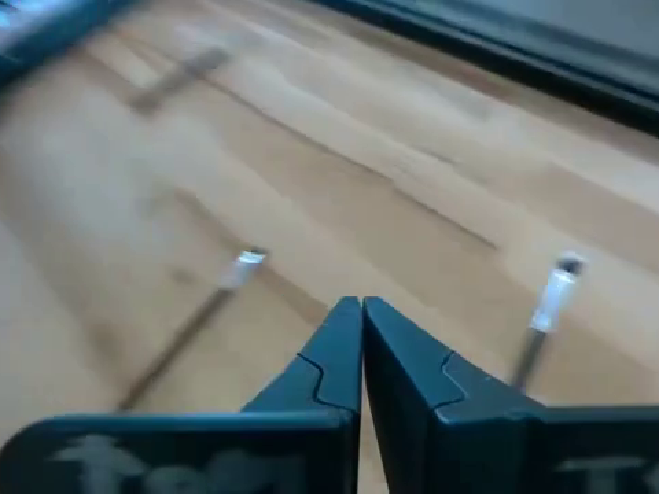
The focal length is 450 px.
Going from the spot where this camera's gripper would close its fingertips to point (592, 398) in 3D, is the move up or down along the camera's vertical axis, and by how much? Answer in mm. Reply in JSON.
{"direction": "down", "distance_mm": 58}

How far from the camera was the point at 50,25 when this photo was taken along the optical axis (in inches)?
20.13

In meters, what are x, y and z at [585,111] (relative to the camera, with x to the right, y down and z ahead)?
(0.181, -0.095, 0.314)

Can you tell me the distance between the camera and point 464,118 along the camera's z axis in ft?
1.095

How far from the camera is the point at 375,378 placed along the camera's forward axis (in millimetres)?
87

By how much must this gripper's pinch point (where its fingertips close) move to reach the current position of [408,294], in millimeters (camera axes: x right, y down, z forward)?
(38, 11, 164)

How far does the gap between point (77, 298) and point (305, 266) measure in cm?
17.2

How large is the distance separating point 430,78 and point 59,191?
331 mm

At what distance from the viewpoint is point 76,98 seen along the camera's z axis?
456 millimetres

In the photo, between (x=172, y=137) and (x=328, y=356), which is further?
(x=172, y=137)

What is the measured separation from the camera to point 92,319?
1.022 ft

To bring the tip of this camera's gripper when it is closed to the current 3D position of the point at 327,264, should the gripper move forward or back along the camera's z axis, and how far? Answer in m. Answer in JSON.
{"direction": "forward", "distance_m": 0.186}

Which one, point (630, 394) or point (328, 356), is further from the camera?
point (630, 394)

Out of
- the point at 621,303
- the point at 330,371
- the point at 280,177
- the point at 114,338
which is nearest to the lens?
the point at 330,371

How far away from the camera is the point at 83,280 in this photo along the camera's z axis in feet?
1.085

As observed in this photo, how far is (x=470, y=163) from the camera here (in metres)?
0.313

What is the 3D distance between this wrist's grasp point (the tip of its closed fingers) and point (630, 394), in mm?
188

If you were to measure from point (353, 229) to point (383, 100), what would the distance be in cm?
12.3

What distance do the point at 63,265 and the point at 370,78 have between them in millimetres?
288

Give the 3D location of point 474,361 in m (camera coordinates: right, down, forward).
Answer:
(0.079, 0.063, 0.246)

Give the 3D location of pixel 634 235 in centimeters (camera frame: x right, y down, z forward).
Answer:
(18.0, -0.7, 26.2)

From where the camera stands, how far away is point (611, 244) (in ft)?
0.861

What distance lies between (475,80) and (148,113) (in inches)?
11.52

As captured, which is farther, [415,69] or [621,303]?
[415,69]

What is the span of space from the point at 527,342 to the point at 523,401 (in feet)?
0.665

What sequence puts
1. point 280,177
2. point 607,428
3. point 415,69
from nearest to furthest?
point 607,428 < point 280,177 < point 415,69

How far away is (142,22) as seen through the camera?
0.505m
